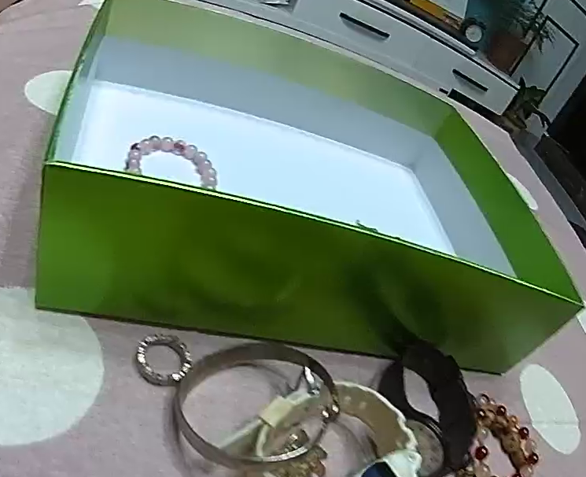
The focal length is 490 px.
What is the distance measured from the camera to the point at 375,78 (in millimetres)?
352

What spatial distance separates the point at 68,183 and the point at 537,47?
2.79 metres

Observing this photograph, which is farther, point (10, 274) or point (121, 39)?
point (121, 39)

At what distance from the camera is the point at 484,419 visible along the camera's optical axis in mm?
239

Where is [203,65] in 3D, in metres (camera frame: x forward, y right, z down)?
(0.321, -0.056, -0.122)

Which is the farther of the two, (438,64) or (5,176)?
(438,64)

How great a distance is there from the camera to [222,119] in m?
0.34

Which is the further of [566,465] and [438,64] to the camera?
[438,64]

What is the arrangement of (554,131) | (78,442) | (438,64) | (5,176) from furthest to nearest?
1. (554,131)
2. (438,64)
3. (5,176)
4. (78,442)

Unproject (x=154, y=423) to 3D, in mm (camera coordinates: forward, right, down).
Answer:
(163, -50, 68)

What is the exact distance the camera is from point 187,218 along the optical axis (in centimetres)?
15.4

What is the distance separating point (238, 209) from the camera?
0.510 feet

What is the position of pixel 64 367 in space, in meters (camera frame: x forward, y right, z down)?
(0.161, -0.085, 0.047)

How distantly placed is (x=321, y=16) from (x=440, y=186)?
1686 mm

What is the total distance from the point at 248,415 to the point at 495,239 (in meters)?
0.22

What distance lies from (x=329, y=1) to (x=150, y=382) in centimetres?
192.0

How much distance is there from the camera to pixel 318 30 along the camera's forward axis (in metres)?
1.87

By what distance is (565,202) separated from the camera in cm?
242.1

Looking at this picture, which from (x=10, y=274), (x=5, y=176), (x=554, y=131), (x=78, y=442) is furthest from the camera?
(x=554, y=131)

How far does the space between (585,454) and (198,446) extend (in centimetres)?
29.5

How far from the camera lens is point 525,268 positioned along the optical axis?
28.9 cm

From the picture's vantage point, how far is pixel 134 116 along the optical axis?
0.968 feet
